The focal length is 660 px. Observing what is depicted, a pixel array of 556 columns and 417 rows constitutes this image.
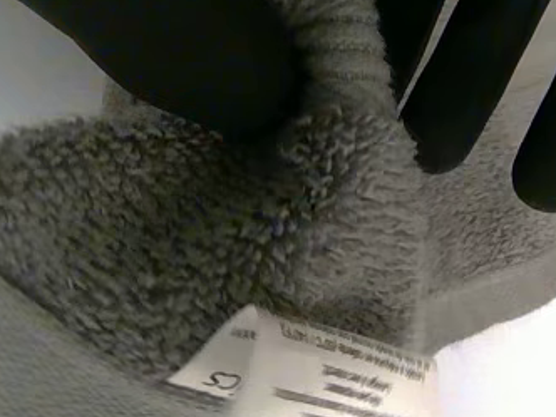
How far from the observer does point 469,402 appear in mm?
222

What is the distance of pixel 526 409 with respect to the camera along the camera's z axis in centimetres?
22.8

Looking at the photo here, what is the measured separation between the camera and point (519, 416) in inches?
8.95

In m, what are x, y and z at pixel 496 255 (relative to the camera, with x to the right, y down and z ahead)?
(0.075, 0.016, 0.221)

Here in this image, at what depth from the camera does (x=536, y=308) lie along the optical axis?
0.747ft

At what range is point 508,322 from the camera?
224mm

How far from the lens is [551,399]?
23.1 centimetres

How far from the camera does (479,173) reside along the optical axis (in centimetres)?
22.0

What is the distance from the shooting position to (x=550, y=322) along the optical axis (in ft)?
0.752

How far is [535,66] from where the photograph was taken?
0.740ft
